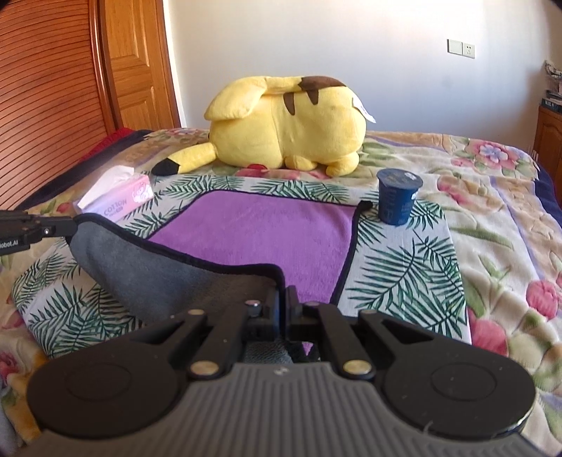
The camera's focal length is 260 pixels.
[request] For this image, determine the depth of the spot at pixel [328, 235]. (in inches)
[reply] 13.5 in.
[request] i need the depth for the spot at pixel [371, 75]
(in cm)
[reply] 122.3 cm.
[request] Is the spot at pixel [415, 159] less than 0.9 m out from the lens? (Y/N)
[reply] Y.
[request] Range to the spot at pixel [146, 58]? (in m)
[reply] 1.308 m.
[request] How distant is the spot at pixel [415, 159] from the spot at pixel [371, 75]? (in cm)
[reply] 94.3 cm.
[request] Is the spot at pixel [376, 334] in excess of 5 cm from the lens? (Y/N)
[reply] Y.
